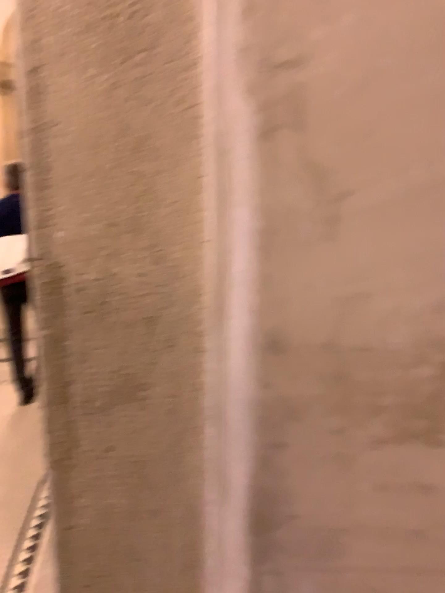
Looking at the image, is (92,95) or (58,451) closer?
(92,95)

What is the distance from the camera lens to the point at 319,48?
0.35 m

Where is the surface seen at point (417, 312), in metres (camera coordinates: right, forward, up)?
(0.15, 0.38, -0.01)

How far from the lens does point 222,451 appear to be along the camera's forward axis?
451 mm

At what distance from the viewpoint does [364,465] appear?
41 cm

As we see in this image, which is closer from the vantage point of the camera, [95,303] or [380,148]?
[380,148]

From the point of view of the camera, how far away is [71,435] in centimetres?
50

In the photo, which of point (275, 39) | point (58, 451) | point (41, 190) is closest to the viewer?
point (275, 39)

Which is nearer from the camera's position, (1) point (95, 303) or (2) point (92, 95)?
(2) point (92, 95)

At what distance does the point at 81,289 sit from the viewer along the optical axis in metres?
0.47

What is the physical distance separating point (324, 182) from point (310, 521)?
28 centimetres

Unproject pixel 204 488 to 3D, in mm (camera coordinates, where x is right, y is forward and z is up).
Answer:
(-21, 527, -204)

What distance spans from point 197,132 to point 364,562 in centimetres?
40

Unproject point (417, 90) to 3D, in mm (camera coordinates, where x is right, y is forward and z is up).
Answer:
(134, 347, 142)

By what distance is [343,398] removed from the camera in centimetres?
40

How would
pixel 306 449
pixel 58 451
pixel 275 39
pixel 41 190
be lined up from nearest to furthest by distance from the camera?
pixel 275 39 < pixel 306 449 < pixel 41 190 < pixel 58 451

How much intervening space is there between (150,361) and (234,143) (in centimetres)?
23

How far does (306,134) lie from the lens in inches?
14.4

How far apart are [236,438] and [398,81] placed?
0.99 feet

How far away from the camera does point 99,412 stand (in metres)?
0.49

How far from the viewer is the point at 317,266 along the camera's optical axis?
383 millimetres

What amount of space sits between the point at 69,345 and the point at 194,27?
31cm

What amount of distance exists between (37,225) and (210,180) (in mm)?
170
